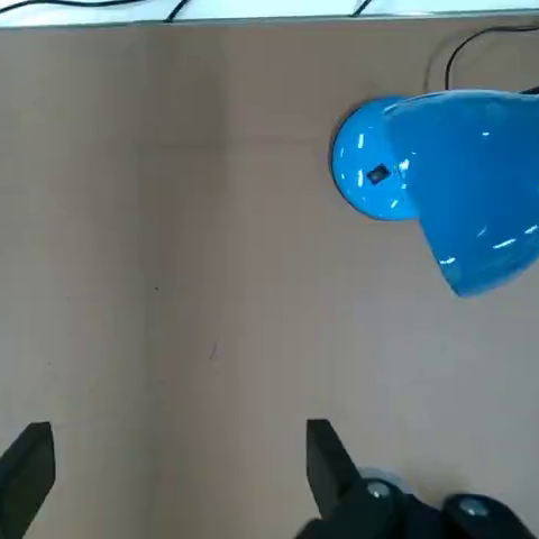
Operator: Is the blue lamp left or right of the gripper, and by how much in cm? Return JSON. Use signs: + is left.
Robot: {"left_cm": -12.0}
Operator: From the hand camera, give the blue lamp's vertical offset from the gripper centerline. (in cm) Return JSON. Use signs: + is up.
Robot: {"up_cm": 9.8}
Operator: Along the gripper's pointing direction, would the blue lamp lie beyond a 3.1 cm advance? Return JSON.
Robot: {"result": true}
